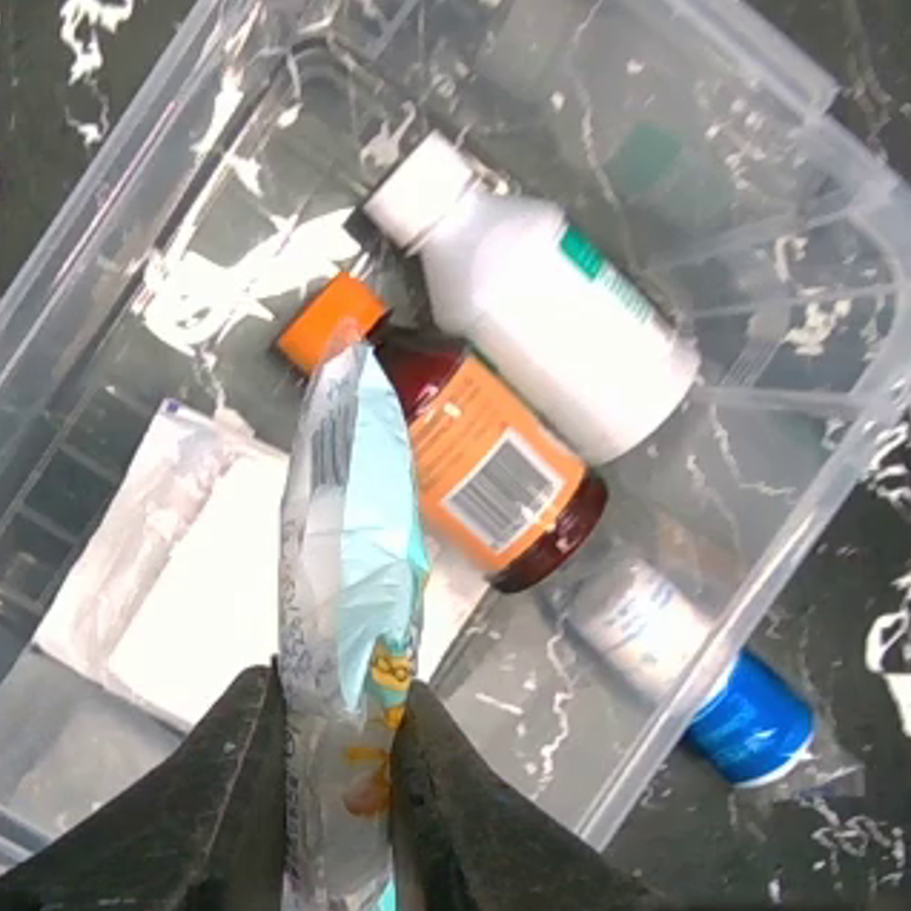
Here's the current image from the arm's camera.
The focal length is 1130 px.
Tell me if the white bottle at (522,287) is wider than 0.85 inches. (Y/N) Y.
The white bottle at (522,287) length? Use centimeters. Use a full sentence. In the real world, the longest dimension of the white bottle at (522,287) is about 10.0 centimeters.
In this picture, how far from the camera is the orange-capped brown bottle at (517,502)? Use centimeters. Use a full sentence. Relative to the camera, the orange-capped brown bottle at (517,502) sits at a depth of 30.7 centimeters.
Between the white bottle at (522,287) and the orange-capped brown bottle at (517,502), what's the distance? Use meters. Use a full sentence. As the crow flies, the white bottle at (522,287) to the orange-capped brown bottle at (517,502) is 0.057 meters.
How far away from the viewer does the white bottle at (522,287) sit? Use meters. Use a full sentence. From the viewpoint of this photo, the white bottle at (522,287) is 0.300 meters away.
